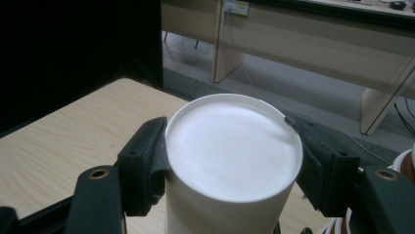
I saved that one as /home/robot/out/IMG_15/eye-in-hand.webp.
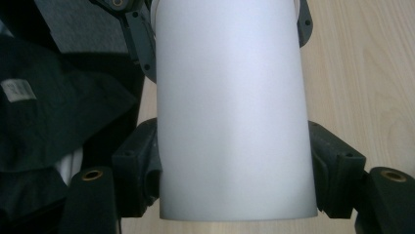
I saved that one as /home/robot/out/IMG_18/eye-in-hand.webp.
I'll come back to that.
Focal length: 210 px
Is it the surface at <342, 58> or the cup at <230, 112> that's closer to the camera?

The cup at <230, 112>.

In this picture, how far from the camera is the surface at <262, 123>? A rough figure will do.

6 cm.

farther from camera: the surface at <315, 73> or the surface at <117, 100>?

The surface at <117, 100>.

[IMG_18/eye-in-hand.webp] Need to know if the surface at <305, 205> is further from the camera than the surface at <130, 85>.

No.

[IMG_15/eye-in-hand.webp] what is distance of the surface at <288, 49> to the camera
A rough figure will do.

145 cm.

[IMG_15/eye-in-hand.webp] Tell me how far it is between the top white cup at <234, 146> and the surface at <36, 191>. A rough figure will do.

38 cm.

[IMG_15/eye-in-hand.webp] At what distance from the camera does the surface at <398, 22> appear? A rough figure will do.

109 cm.

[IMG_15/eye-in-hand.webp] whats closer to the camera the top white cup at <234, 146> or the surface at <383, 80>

The top white cup at <234, 146>.

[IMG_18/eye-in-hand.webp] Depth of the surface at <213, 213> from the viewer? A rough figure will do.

6 cm.

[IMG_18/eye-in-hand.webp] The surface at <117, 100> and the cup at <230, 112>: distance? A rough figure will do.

26 cm.

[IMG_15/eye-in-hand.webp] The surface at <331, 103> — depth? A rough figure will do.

175 cm.

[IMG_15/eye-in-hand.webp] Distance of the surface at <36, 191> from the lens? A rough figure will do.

32 cm.

